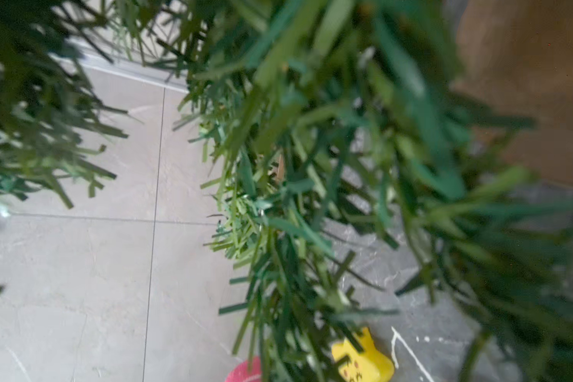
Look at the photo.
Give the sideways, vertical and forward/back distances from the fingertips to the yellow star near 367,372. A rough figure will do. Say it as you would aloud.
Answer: right two inches / down four inches / forward two inches
